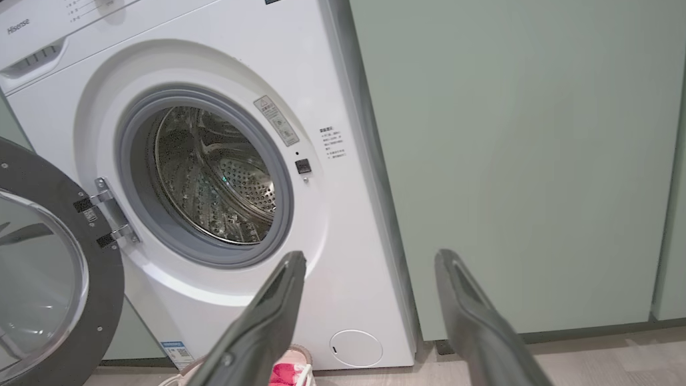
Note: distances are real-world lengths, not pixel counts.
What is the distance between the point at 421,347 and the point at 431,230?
1.183ft

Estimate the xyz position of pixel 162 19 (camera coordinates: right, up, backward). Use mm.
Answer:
(-264, 254, -529)

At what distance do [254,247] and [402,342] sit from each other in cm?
36.8

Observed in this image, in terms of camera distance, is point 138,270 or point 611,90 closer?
point 611,90

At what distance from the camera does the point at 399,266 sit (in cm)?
61.4

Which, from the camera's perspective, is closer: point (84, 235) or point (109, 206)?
point (84, 235)

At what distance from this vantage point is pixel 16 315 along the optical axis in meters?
0.51

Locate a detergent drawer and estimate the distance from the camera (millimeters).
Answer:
(32,62), 624 millimeters

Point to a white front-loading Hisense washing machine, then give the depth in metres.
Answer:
[222, 55], 0.530 metres

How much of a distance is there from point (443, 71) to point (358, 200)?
231 millimetres

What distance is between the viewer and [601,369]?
55.7cm

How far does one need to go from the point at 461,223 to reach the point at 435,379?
369 millimetres

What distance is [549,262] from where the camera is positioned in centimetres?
53.5

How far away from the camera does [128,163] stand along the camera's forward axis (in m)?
0.65

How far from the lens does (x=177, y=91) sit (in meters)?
0.58

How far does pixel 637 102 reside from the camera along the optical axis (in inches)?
17.17

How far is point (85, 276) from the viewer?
60.0 centimetres

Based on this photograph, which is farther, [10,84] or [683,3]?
[10,84]

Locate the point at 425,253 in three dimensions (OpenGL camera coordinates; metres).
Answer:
(0.151, -0.111, -0.576)
